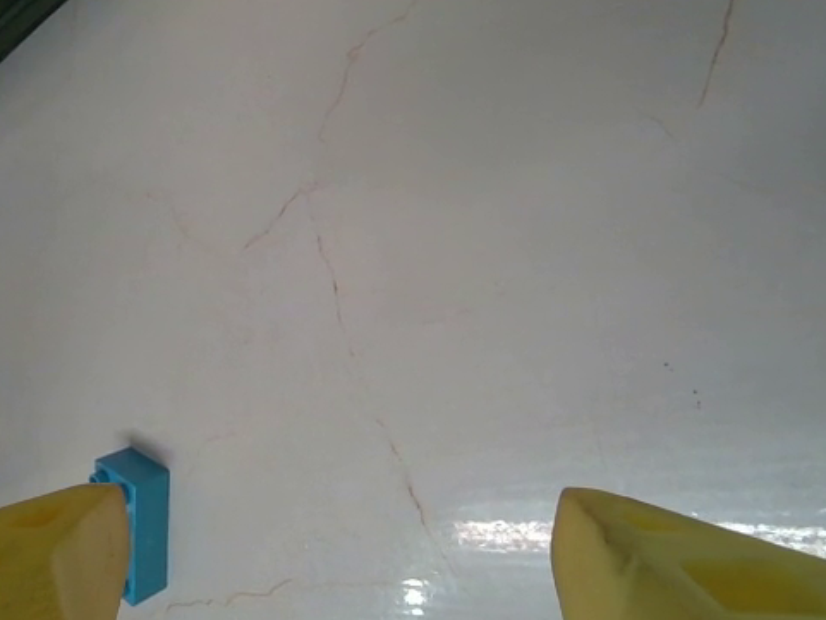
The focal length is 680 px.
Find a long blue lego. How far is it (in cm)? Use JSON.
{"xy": [141, 478], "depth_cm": 30.0}
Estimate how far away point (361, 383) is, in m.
0.229
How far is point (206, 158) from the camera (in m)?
0.262
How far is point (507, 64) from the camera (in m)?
0.181
